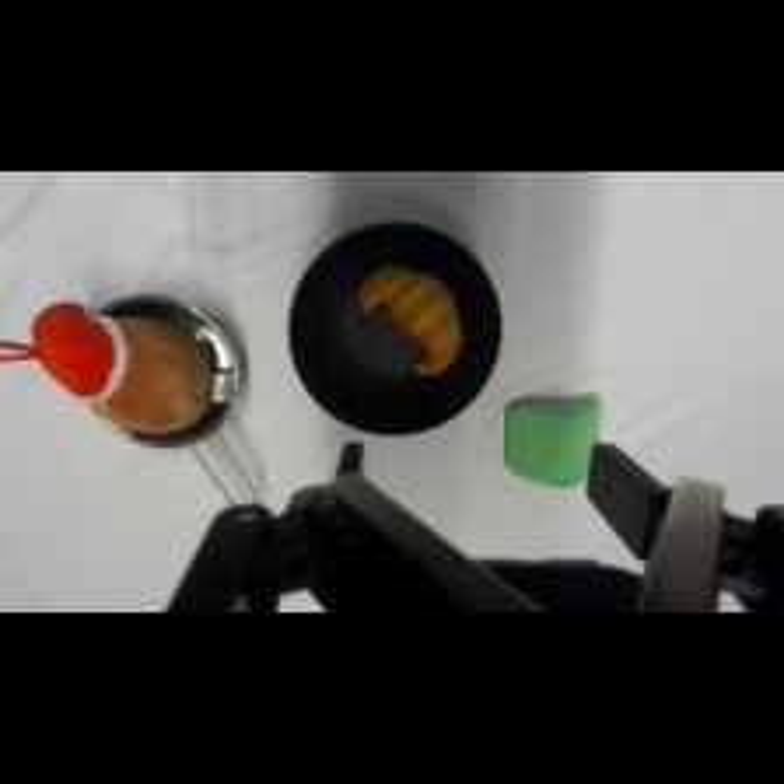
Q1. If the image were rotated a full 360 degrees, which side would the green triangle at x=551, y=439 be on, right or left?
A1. right

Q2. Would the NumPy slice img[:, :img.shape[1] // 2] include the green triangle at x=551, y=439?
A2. no

